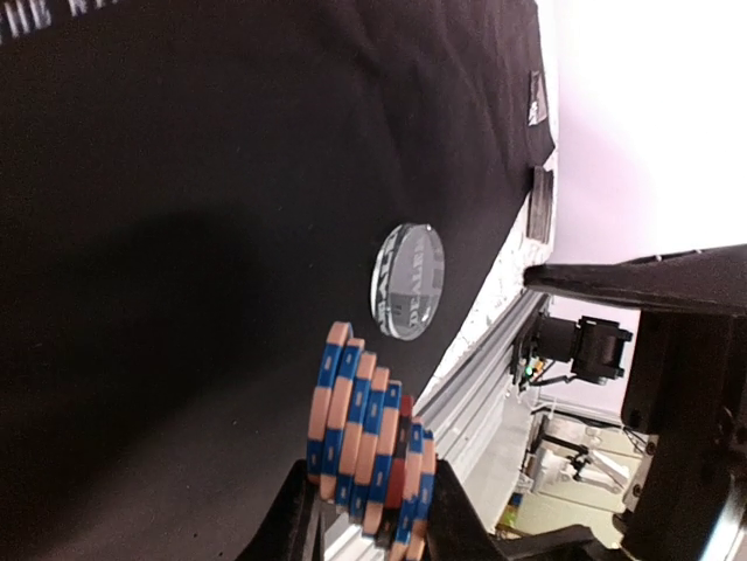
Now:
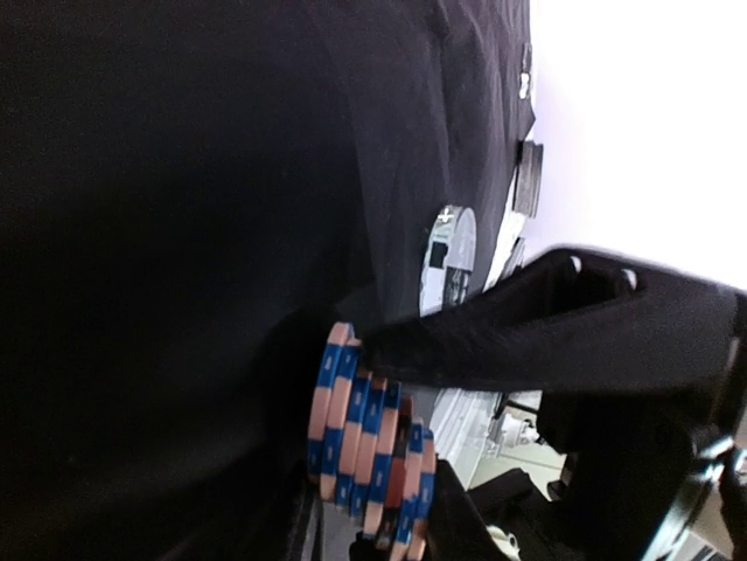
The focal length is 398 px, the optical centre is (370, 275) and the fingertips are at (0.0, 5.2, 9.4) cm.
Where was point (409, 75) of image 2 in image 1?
[326, 111]
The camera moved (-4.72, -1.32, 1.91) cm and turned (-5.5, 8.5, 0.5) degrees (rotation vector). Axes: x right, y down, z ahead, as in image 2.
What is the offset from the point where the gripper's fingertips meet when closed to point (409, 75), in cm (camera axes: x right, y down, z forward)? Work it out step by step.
Match in image 1: (326, 111)
Lens distortion: large, but it mostly cancels out here
With the camera's turn undone = (326, 111) rotated by (5.5, -8.5, -0.5) degrees = (259, 59)
Parallax in x = 259 - 409 = -150 px
Pixels from centre = 259 - 370 = -111 px
Depth = (focal length * move right - pixels from centre * move ahead) / parallax = (398 * (-4.72) - (-111) * 1.91) / (-150) = (-1878.56 - (-212.01)) / (-150) = -1666.55 / (-150) = 11.1 cm
Right of the camera: about 1.2 cm
Down from the camera: about -6.1 cm
Offset = (right, down, depth) - fingertips = (1.2, -6.1, 11.1) - (0.0, 5.2, 9.4) = (1.2, -11.3, 1.7) cm
Is that point where the fingertips would close? no
